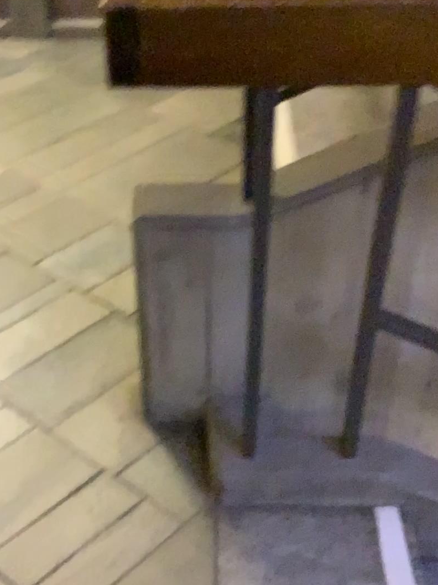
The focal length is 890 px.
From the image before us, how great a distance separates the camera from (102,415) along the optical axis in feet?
6.24

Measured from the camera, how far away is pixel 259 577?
5.12 ft

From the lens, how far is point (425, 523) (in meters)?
1.73

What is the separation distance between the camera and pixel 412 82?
1.31 meters

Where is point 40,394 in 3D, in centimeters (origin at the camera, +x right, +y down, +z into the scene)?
(-40, 23, 196)

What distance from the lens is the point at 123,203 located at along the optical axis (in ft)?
8.68

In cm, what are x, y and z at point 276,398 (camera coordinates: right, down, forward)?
(12, 22, 183)

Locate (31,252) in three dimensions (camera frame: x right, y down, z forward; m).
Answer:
(-0.52, -0.11, 2.44)

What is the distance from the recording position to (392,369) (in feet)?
5.96

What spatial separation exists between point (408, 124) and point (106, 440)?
2.84 feet

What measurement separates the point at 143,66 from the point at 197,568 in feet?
2.89

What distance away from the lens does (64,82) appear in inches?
135

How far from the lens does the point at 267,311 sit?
171 cm

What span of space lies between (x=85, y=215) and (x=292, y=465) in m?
1.19

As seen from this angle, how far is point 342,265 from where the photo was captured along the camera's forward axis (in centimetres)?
165
